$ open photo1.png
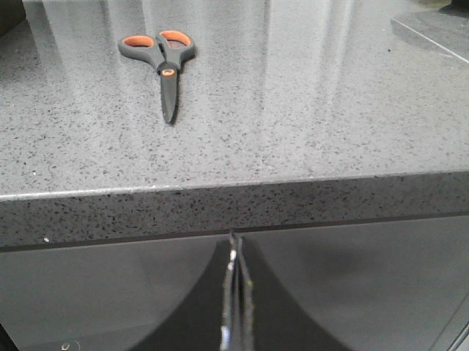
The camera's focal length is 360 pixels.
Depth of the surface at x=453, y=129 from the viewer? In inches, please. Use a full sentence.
The surface at x=453, y=129 appears at a camera distance of 10.8 inches.
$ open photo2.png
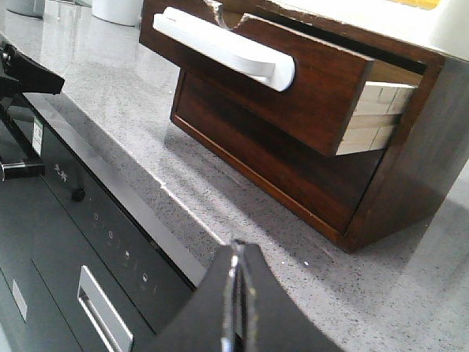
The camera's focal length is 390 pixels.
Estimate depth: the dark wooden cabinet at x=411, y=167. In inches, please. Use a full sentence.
The dark wooden cabinet at x=411, y=167 appears at a camera distance of 15.6 inches.
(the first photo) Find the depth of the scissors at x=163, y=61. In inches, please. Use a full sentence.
Relative to the camera, the scissors at x=163, y=61 sits at a depth of 13.7 inches.
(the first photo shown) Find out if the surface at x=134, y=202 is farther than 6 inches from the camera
yes
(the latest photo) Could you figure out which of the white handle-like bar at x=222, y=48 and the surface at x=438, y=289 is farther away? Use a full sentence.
For the white handle-like bar at x=222, y=48 versus the surface at x=438, y=289, the deeper object is the surface at x=438, y=289.
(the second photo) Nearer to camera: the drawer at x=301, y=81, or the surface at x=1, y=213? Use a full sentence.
The drawer at x=301, y=81 and the surface at x=1, y=213 differ in depth, and the closer of them is the drawer at x=301, y=81.
